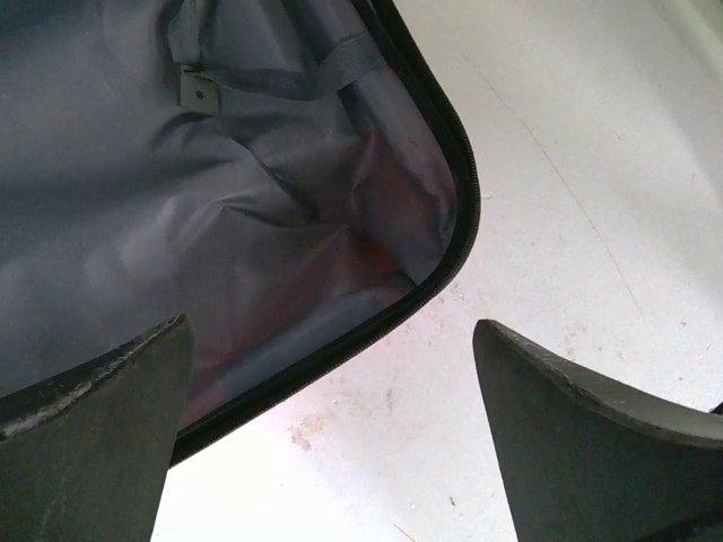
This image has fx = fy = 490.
How far away does point (131, 414) sit from the point where this was shot? Answer: 103 mm
How far away does point (57, 114) sit from the point where this was shot? Answer: 318 mm
How far away does point (598, 25) sit from the point where this was shot? Answer: 427 mm
How far away does point (183, 53) sit from the point where this was shot? Answer: 329 mm
How far away does point (85, 417) sit from the point where this was shot? Answer: 84 mm
How far away does point (139, 90) sit from the point where this was shot? Answer: 330 mm
What's the distance to point (506, 207) from the camera position? Answer: 392 mm
Measure point (183, 53) to point (506, 207), straight line. Answer: 266 mm
